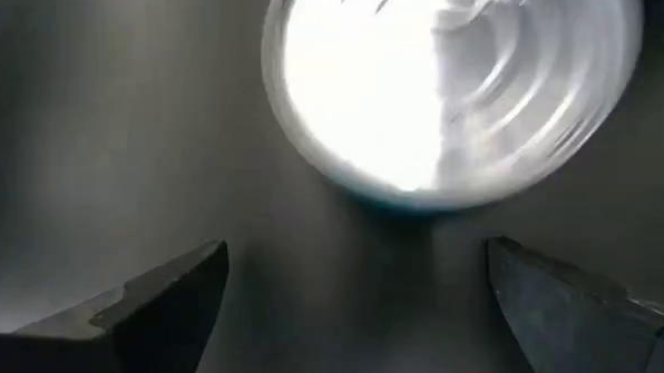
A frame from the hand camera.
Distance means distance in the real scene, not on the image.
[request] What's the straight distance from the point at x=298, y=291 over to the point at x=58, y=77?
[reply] 11.9 centimeters
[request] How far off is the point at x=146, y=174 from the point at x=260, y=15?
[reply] 6.8 centimeters
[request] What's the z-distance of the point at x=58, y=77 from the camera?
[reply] 13.2 centimeters
